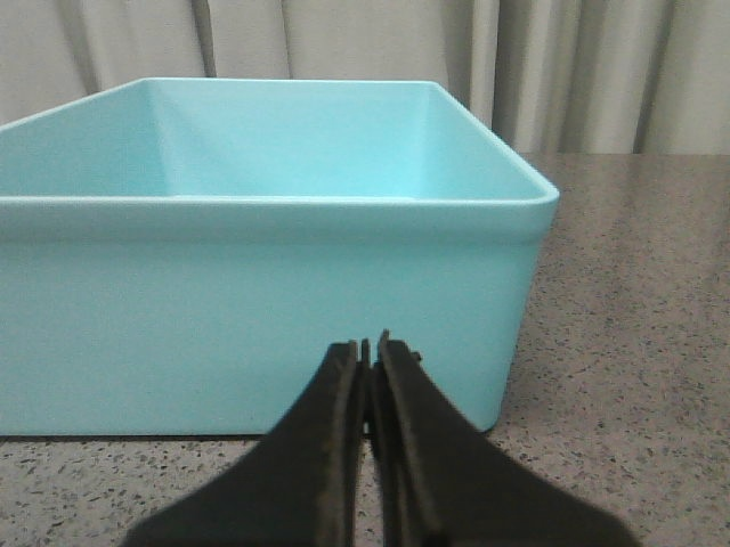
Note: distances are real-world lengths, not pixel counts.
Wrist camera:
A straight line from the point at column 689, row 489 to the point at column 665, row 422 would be 37 millimetres long.
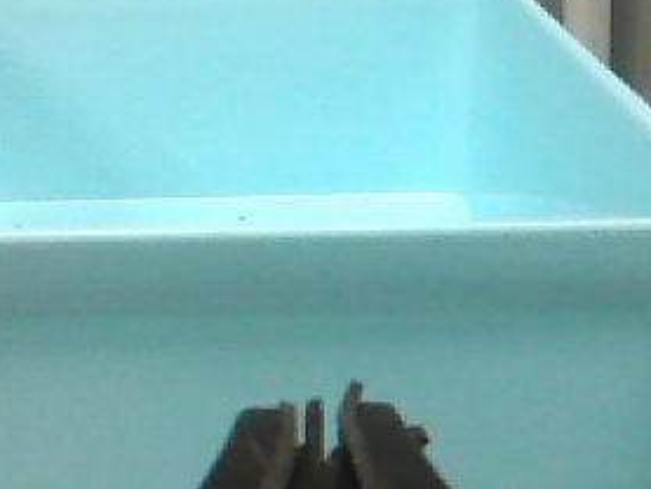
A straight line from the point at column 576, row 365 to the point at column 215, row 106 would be 320 millimetres long.
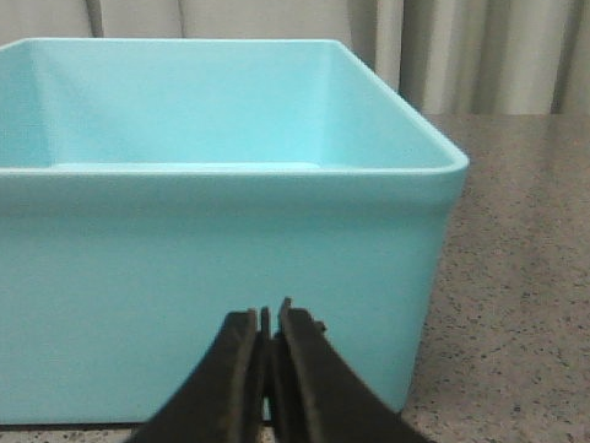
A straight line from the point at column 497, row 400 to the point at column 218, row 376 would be 182 millimetres long.
